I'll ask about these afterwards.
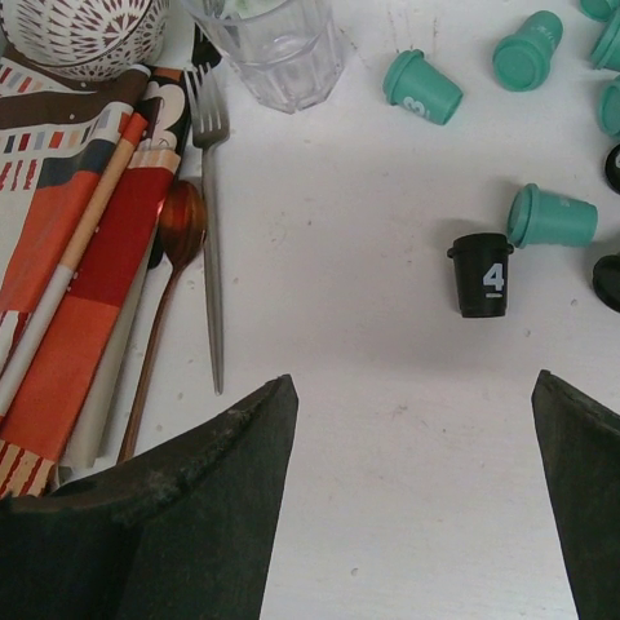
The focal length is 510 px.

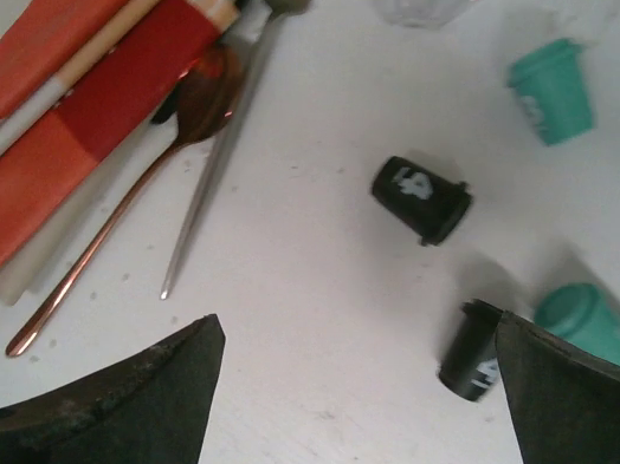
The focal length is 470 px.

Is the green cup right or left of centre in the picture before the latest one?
right
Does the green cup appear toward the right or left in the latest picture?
right
